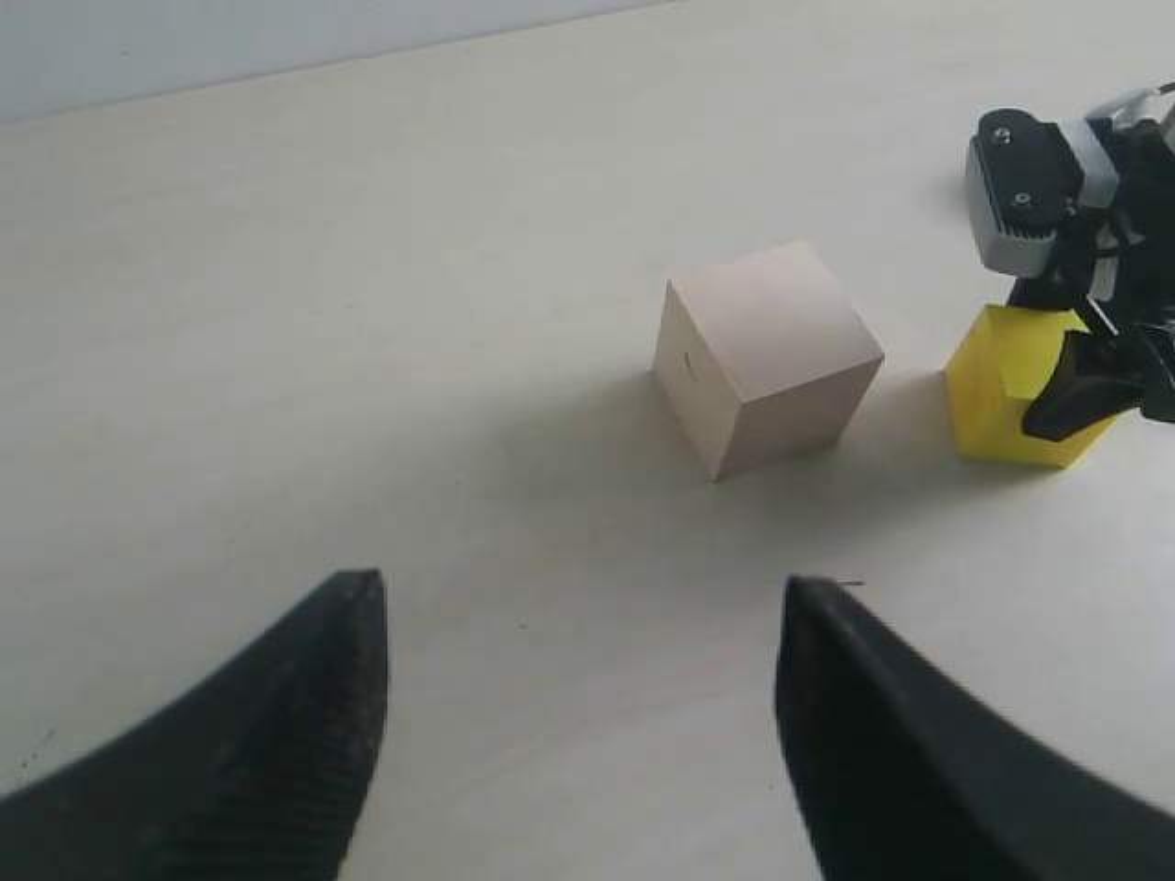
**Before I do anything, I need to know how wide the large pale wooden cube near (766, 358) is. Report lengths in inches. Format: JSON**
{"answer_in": 4.5}

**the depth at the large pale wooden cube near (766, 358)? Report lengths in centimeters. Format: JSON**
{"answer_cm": 42.6}

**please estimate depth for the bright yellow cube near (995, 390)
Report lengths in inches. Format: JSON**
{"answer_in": 17.9}

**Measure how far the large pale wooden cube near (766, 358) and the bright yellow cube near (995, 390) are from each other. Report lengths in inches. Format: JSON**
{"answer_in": 4.9}

